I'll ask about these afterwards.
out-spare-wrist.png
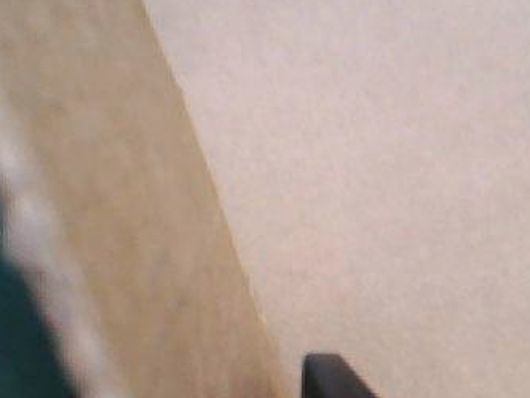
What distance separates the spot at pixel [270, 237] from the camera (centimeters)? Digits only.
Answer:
14.9
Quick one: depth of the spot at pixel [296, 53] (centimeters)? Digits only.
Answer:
15.1
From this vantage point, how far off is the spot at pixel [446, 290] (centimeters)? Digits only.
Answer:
16.1
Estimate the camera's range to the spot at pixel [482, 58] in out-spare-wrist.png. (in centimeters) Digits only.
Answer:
15.9
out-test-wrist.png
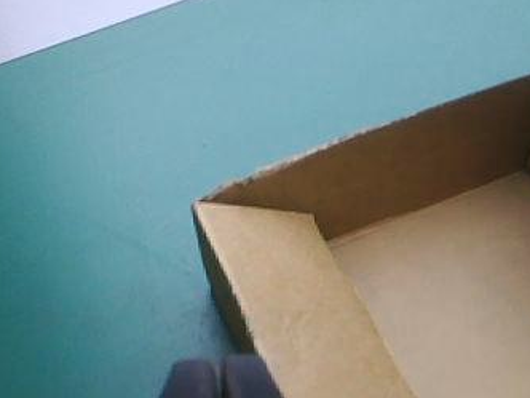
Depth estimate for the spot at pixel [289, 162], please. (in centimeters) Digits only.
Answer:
48.4
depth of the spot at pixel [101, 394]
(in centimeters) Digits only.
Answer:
52.0
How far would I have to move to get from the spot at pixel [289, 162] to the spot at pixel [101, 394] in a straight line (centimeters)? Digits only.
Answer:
20.0
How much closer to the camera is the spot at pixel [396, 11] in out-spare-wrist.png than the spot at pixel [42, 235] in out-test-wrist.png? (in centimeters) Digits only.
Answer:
43.8
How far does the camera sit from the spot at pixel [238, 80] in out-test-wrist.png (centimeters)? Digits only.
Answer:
67.4
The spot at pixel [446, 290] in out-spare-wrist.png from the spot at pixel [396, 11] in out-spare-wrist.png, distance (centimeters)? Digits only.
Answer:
5.6
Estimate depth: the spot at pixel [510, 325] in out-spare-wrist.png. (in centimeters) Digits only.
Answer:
16.3
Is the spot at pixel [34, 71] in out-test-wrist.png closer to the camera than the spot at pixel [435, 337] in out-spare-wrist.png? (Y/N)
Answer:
N
